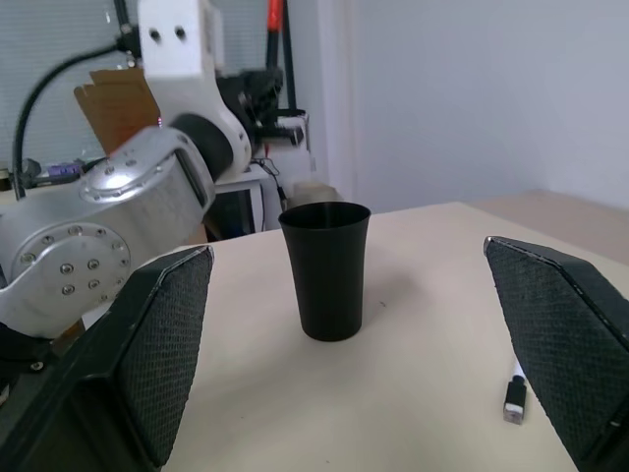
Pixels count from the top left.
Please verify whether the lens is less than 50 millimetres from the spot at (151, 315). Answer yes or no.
no
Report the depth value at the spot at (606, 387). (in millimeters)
Around 61 millimetres.
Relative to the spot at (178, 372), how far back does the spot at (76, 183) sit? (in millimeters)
Roughly 120 millimetres farther from the camera.
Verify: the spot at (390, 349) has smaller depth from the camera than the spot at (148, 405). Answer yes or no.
no
